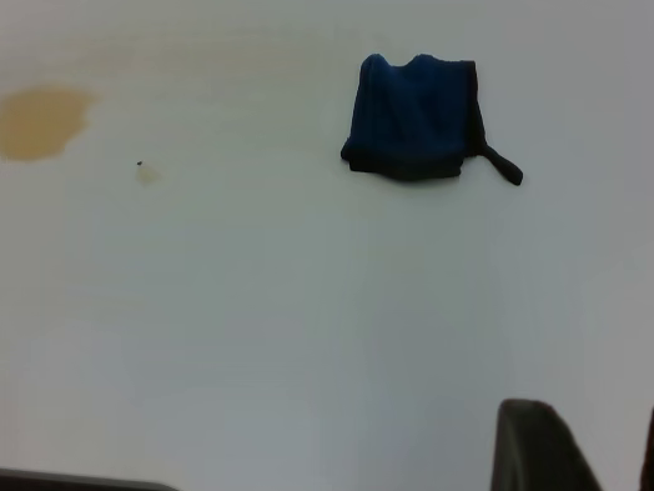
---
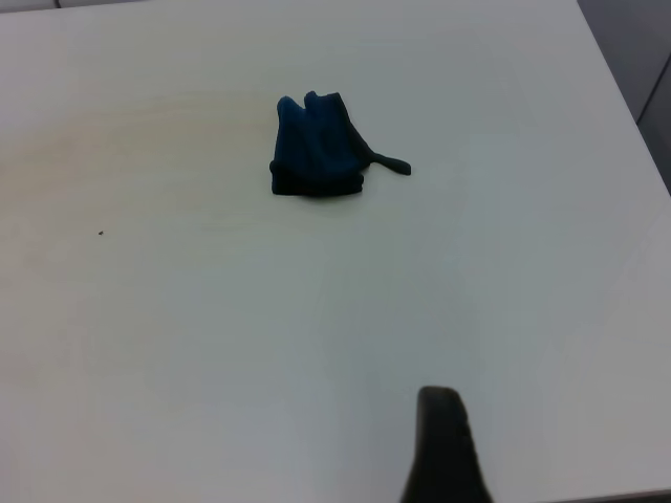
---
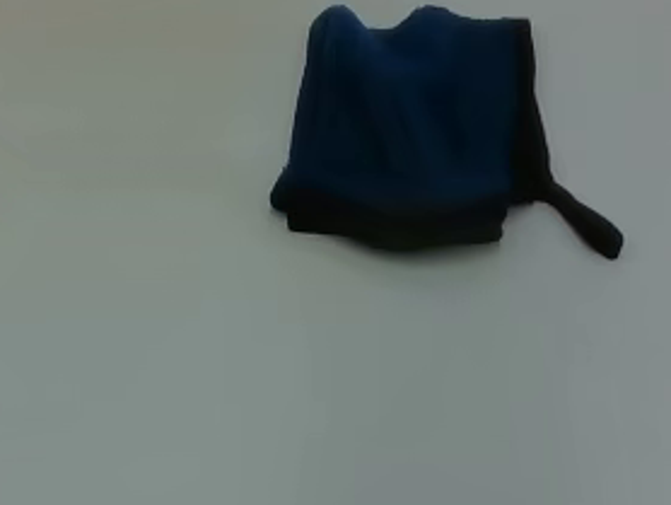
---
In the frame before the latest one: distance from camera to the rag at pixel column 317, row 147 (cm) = 61
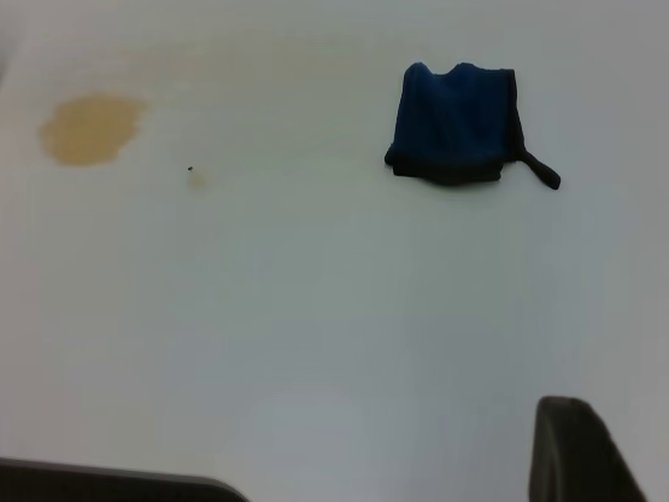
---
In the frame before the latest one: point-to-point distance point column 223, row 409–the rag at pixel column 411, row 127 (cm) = 15
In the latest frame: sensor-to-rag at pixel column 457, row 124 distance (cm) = 60
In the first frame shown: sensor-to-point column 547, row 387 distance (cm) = 49
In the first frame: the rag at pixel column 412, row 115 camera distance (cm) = 60
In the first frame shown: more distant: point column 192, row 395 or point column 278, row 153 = point column 278, row 153
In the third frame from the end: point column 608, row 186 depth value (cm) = 59
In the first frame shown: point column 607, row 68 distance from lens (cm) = 65
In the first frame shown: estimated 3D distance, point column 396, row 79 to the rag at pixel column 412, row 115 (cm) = 4
